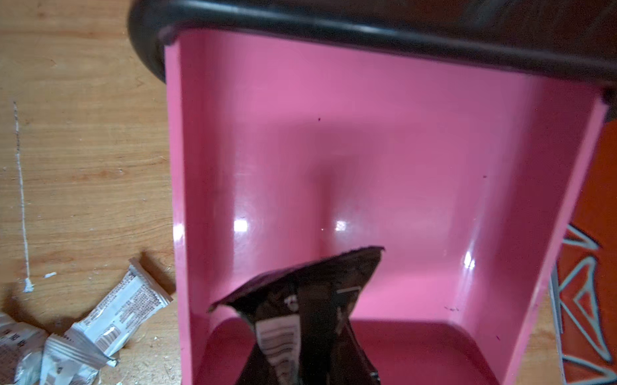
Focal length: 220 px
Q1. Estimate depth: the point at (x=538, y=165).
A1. 112 millimetres

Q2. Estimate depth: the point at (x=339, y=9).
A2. 62 millimetres

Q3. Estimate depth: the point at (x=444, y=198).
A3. 130 millimetres

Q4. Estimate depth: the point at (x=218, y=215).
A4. 119 millimetres

